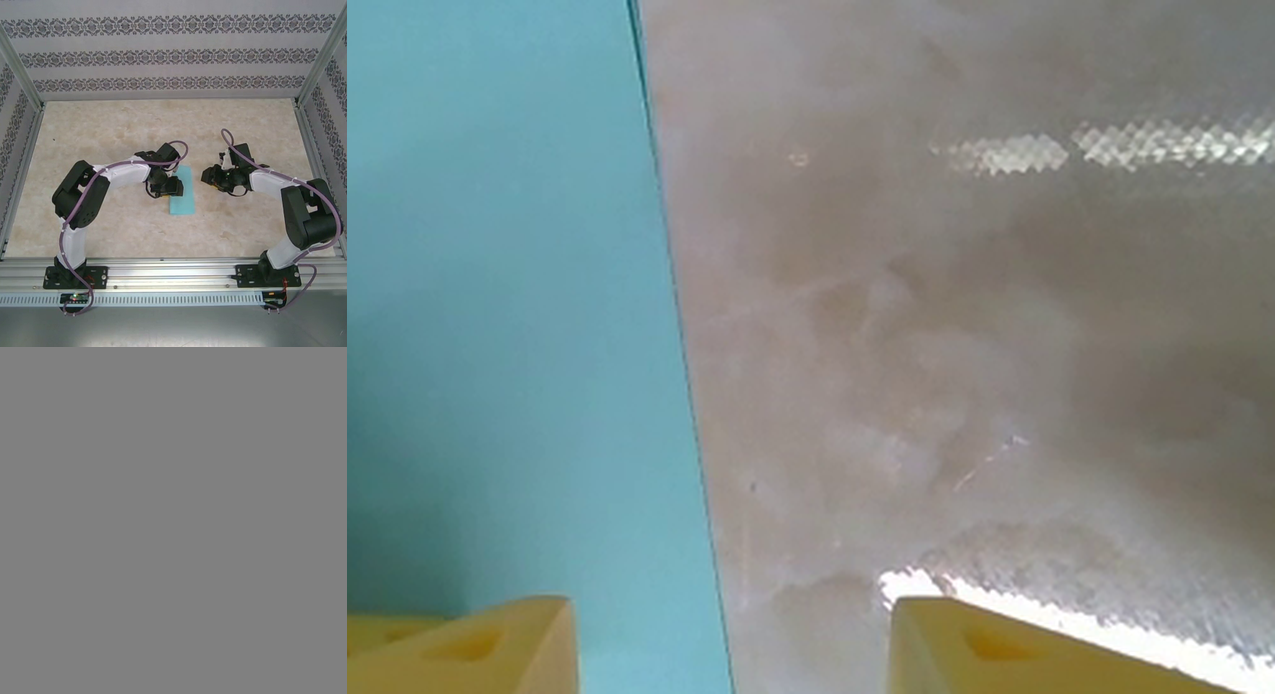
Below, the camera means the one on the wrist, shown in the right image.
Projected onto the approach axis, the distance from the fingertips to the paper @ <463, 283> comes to 73 millimetres.
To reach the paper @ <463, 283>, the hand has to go left.
